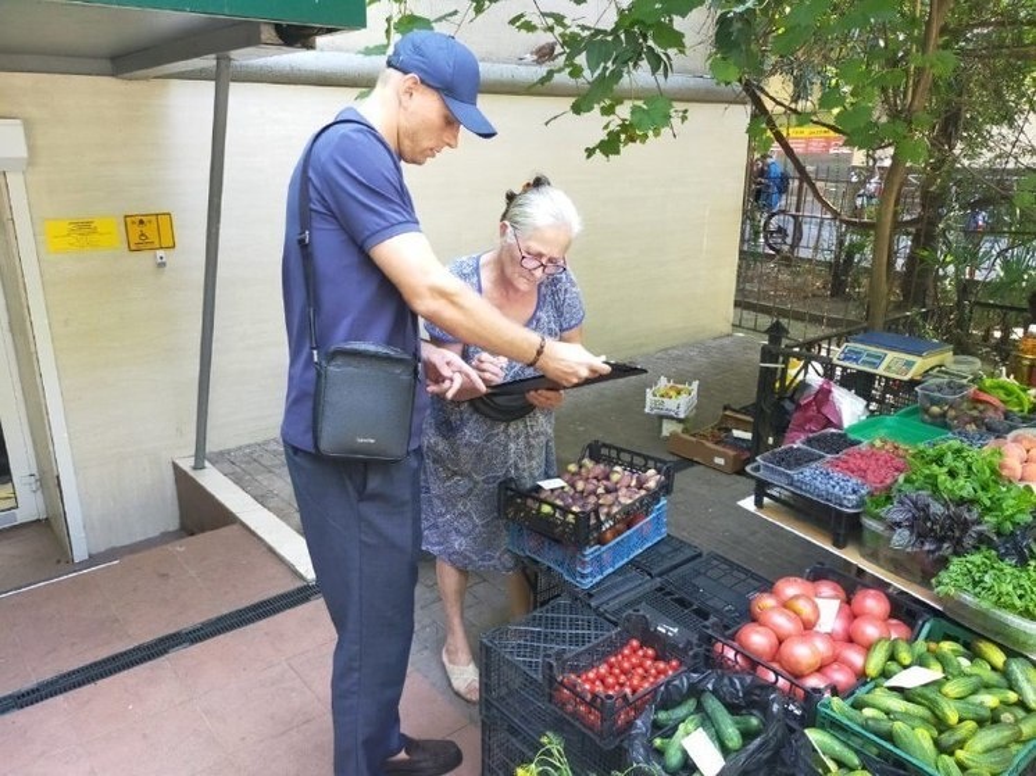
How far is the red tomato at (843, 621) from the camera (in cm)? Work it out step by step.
Opposite edges: (846, 605), (839, 640)
Actual size ≈ 10.9 cm
Apparent size = √((846 - 839)² + (640 - 605)²) = 36 px
Focal length ≈ 790 px
Distance from the camera = focal length × actual size / apparent size = 790 × 10.9 / 36 = 239.2 cm
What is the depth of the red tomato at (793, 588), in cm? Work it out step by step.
Opposite edges: (772, 592), (812, 585)
Actual size ≈ 12.8 cm
Apparent size = √((812 - 772)² + (592 - 585)²) = 41 px
Distance from the camera = focal length × actual size / apparent size = 790 × 12.8 / 41 = 246.6 cm
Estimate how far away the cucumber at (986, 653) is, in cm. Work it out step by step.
Opposite edges: (972, 641), (1005, 665)
Actual size ≈ 11.2 cm
Apparent size = √((1005 - 972)² + (665 - 641)²) = 41 px
Distance from the camera = focal length × actual size / apparent size = 790 × 11.2 / 41 = 215.8 cm
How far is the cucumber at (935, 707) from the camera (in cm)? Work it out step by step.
Opposite edges: (908, 689), (958, 723)
Actual size ≈ 15.2 cm
Apparent size = √((958 - 908)² + (723 - 689)²) = 60 px
Distance from the camera = focal length × actual size / apparent size = 790 × 15.2 / 60 = 200.1 cm
